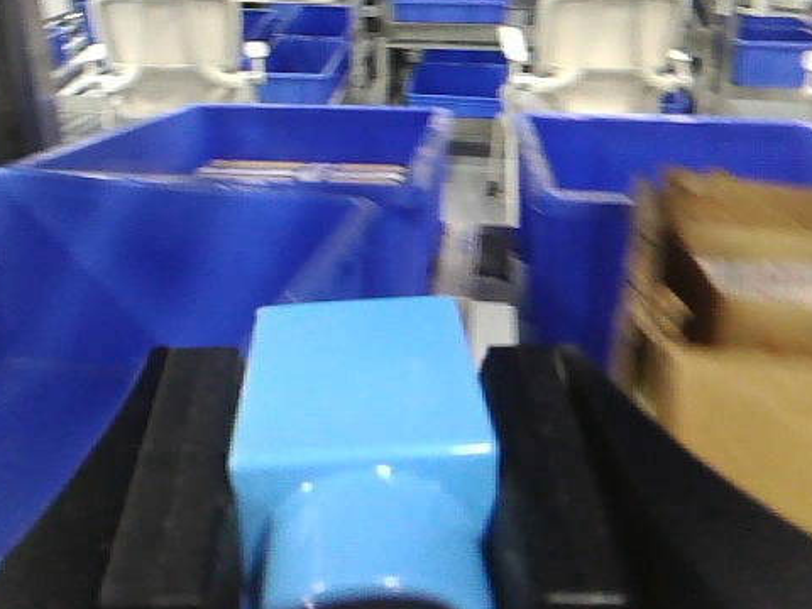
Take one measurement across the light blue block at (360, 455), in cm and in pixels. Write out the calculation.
Physical size ≈ 2.9 cm
Endpoints: (229, 455), (494, 455)
Size in the image = 494 - 229 = 265 px
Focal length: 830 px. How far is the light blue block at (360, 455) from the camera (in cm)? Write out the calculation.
Depth = focal length * physical size / size in the image = 830 * 2.9 / 265 = 9.1 cm
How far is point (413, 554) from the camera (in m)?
0.082
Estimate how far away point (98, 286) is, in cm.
64.4
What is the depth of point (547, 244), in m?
0.648
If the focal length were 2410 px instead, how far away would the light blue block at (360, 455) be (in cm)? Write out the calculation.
Depth = focal length * physical size / size in the image = 2410 * 2.9 / 265 = 26.4 cm
